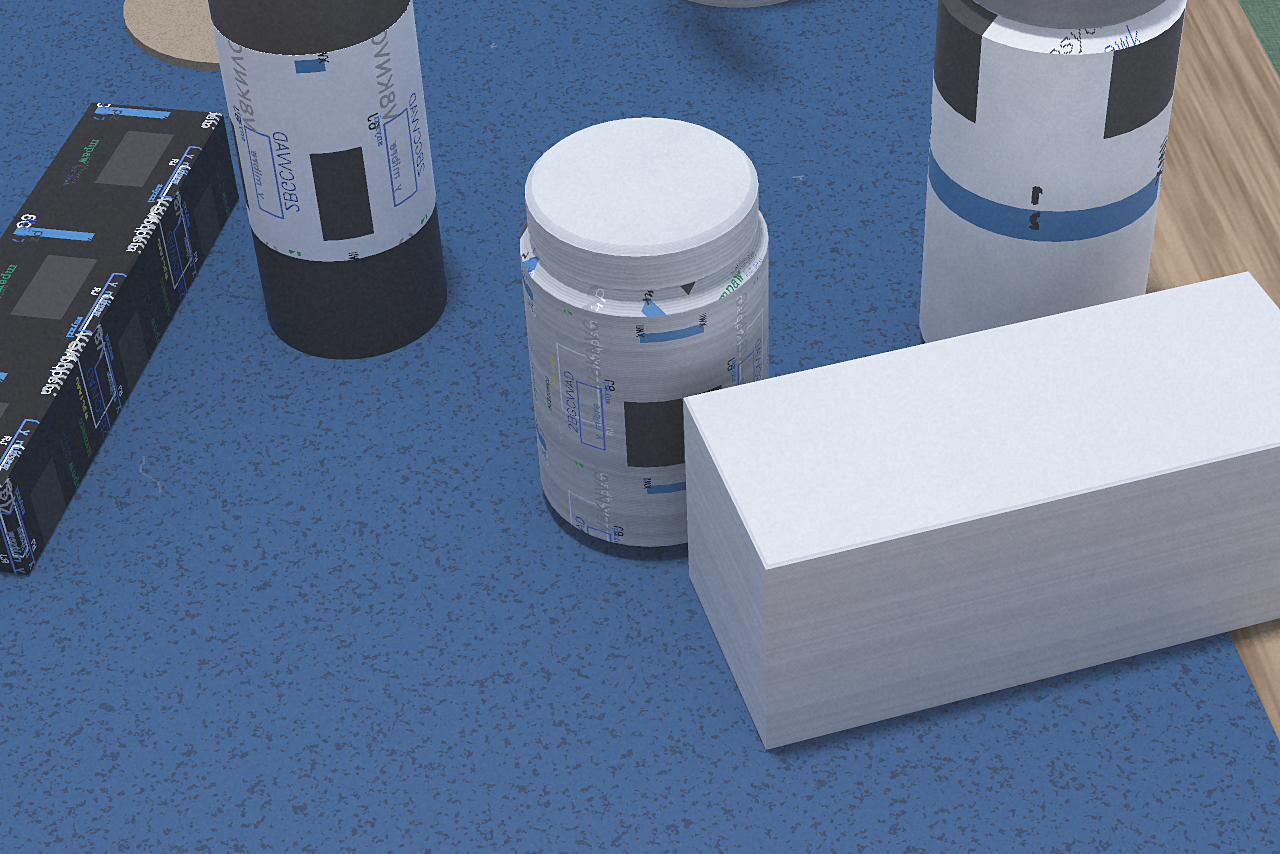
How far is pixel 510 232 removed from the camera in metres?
0.778

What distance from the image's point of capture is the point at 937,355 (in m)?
0.612

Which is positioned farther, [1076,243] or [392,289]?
[392,289]

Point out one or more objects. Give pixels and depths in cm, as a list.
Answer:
- box (989, 506): 56.8 cm

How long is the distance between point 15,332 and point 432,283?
0.132m

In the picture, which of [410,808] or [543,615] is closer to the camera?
[410,808]

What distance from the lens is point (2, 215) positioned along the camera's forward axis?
2.614 ft

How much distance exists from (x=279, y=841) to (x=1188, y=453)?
0.836 feet

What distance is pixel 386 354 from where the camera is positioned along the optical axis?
28.78 inches

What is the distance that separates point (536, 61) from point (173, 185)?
0.173 m

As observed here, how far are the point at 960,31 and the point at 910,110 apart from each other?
0.195 m

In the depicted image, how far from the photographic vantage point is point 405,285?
2.362 feet

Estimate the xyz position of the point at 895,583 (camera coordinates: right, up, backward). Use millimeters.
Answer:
(65, -40, -572)

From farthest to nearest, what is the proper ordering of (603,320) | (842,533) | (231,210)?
(231,210) → (603,320) → (842,533)

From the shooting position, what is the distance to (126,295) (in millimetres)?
709

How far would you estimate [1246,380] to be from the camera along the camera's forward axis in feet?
1.969

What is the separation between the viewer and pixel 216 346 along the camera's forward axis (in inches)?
29.03

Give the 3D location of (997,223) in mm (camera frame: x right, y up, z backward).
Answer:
(104, 59, -658)
